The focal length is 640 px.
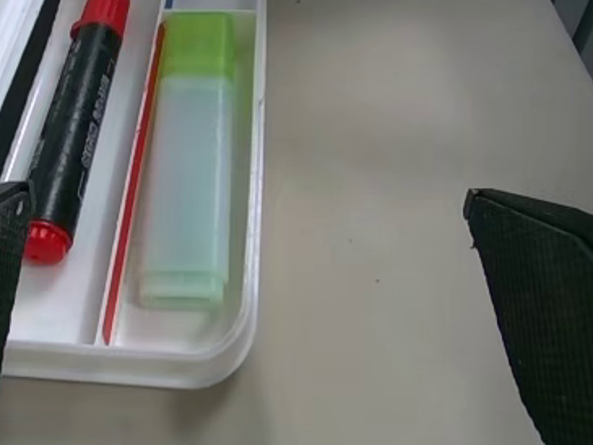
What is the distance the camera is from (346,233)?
18.4 cm

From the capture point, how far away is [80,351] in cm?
14.1

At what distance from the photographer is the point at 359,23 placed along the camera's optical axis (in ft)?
0.767

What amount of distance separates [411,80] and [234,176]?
0.077 meters

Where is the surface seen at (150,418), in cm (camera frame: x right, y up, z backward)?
(-3.5, -4.7, -15.5)

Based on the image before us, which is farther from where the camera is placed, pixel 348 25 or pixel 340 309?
pixel 348 25

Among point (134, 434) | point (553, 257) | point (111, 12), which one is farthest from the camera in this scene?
point (111, 12)

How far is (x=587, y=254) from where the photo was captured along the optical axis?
0.256 feet

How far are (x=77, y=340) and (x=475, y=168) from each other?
0.125 m

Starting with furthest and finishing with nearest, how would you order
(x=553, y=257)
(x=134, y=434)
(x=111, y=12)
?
(x=111, y=12) > (x=134, y=434) > (x=553, y=257)

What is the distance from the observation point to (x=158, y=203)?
17.1 cm

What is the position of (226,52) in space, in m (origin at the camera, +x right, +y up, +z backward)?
(-0.022, 0.053, -0.194)

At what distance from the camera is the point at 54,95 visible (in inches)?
7.54

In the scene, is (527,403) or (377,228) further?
(377,228)

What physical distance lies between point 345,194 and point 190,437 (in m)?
0.080

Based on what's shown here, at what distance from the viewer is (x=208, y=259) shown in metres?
0.164

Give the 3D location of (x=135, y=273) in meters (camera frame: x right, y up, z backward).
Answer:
(-0.042, -0.014, -0.166)

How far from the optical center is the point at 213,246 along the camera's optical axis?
0.166 m

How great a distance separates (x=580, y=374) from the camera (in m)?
0.079

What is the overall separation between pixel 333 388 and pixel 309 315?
0.064 feet

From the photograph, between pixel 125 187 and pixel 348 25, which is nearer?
pixel 125 187

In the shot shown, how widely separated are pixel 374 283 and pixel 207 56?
84 millimetres
